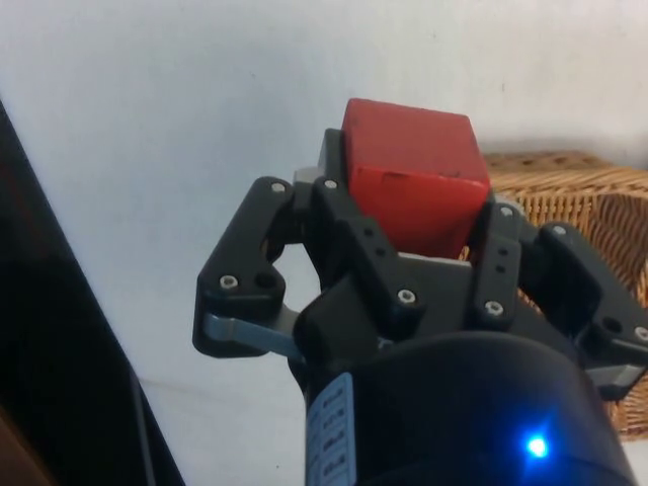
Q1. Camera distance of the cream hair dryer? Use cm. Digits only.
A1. No cream hair dryer in view.

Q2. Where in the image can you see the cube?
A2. x=411, y=181

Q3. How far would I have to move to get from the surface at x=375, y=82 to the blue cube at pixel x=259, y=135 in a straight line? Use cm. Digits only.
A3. Not in this picture.

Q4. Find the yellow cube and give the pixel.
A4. Not in frame.

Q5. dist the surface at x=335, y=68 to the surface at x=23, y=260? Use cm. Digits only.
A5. 114.9

